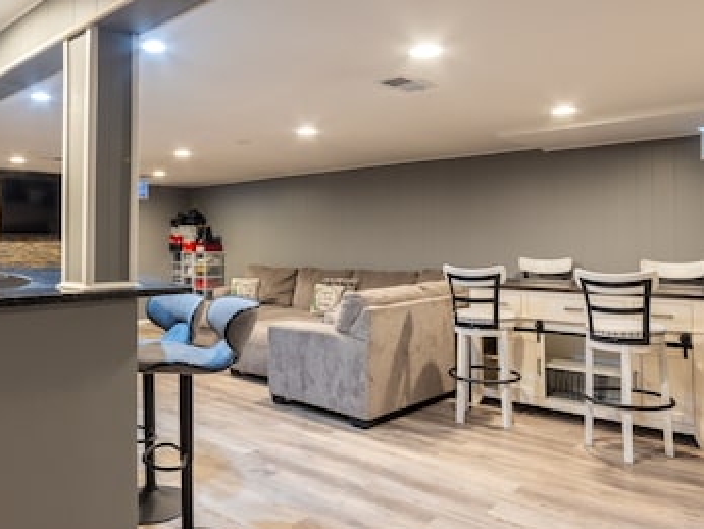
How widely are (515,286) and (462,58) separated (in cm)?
208

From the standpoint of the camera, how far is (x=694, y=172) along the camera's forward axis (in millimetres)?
5297

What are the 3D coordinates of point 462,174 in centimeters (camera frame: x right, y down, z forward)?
(109, -93, 645)

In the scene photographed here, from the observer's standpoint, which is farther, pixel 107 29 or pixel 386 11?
pixel 386 11

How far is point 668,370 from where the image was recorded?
4.26 m

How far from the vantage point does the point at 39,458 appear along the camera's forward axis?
1.58 m

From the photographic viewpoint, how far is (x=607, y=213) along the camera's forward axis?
18.6ft

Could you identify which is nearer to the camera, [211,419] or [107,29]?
[107,29]

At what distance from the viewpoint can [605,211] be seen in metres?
5.68

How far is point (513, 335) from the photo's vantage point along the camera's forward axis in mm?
4814

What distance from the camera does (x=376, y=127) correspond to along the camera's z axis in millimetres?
4862

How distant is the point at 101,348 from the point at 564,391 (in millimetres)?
3927

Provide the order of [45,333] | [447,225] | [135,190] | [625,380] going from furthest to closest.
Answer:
[447,225]
[625,380]
[135,190]
[45,333]

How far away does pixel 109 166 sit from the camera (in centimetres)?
186

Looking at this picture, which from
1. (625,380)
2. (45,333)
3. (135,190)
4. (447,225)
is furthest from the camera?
(447,225)

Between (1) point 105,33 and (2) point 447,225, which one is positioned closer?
(1) point 105,33

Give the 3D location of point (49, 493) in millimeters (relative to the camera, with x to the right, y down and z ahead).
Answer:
(-902, 686, 1607)

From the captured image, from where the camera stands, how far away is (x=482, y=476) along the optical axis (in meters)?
3.41

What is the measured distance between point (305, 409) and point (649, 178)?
3.48 meters

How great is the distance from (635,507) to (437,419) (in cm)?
154

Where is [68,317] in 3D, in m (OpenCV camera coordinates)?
(-0.87, 0.16, 1.66)

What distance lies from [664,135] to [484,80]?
2419mm

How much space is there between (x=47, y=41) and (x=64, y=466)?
5.00 feet
